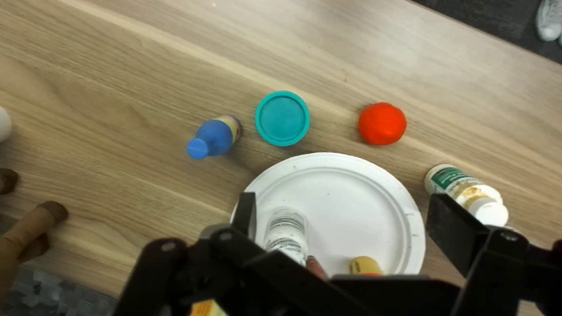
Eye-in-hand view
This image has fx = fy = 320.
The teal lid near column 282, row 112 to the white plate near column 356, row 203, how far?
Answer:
5.6 inches
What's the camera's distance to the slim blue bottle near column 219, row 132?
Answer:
11.1 inches
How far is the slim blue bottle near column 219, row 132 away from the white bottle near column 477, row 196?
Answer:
9.0 inches
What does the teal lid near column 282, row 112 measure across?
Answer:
2.0 inches
